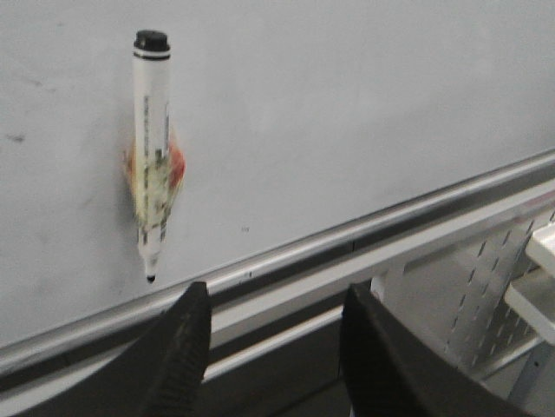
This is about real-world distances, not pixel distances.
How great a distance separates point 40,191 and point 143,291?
0.311 ft

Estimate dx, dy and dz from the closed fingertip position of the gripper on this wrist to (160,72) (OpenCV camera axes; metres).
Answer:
(-0.050, -0.084, 0.068)

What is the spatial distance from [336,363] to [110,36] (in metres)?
0.401

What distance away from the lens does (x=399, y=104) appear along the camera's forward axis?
29.2 centimetres

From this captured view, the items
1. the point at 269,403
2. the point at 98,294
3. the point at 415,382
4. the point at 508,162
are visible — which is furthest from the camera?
the point at 269,403

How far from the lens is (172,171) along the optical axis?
219mm

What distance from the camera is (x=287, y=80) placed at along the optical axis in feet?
0.792

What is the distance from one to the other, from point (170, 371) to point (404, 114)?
0.264 meters

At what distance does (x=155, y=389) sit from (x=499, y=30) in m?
0.322

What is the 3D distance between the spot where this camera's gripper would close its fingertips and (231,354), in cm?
26.9

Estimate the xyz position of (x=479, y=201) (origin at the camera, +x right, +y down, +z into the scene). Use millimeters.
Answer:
(196, 11, 421)

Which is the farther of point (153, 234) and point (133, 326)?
point (133, 326)

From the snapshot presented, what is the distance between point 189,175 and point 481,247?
1.216 feet

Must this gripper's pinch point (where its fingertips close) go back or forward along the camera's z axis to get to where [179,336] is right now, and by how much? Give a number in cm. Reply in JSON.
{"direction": "back", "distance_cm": 3.4}

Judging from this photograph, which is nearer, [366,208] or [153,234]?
[153,234]

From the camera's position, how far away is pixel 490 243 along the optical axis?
485 millimetres

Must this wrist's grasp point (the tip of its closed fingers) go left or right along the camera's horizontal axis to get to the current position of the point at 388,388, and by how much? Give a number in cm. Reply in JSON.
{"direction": "right", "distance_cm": 2.0}

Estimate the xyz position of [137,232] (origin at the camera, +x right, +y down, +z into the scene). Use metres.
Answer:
(-0.082, 0.024, 0.249)

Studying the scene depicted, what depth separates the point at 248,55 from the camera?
0.732 feet

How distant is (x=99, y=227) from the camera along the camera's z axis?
0.236 m

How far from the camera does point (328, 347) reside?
0.439 m

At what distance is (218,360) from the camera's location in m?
0.360

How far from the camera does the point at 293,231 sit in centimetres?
31.0

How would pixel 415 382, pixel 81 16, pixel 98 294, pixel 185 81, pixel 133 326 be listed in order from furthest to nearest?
pixel 133 326
pixel 98 294
pixel 185 81
pixel 81 16
pixel 415 382

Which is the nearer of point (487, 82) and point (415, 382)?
point (415, 382)

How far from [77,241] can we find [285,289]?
0.167 meters

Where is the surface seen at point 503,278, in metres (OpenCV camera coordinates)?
(0.290, 0.112, 0.556)
